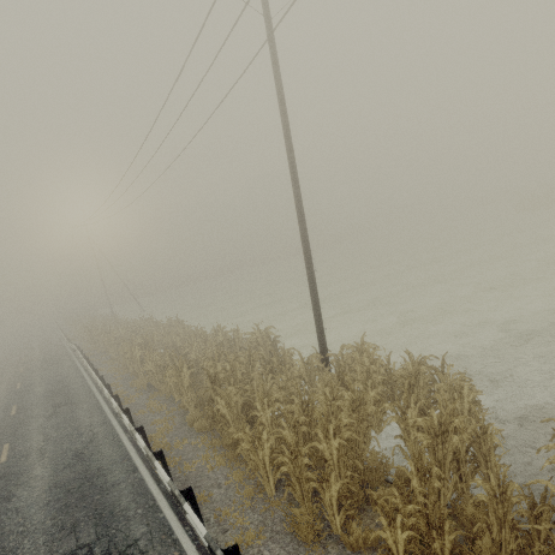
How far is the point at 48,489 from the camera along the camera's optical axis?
9.27 meters

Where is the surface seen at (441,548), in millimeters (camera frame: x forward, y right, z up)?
(4960, 2160, -3605)

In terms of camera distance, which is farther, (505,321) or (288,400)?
(505,321)

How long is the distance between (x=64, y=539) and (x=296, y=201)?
421 inches

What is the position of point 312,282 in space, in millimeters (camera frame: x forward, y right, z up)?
(12675, 1104, -244)

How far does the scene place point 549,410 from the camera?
9.14 metres

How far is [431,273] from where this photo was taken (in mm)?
29663

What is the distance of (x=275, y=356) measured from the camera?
13.3 meters

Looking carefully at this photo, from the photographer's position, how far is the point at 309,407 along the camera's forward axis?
332 inches

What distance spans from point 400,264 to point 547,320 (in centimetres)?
2203

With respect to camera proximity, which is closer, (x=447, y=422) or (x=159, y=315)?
(x=447, y=422)

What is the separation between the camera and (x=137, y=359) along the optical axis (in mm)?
18358

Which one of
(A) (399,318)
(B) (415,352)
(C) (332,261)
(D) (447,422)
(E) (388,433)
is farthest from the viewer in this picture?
(C) (332,261)

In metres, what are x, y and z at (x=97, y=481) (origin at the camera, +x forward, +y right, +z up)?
(9.26, -4.72, -5.36)

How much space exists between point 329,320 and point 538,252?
50.8 feet

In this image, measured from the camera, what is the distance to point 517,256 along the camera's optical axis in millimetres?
27935

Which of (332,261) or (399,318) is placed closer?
(399,318)

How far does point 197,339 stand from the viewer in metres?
19.1

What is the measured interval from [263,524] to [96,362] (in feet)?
70.2

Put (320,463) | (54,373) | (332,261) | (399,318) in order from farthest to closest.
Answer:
(332,261) → (54,373) → (399,318) → (320,463)
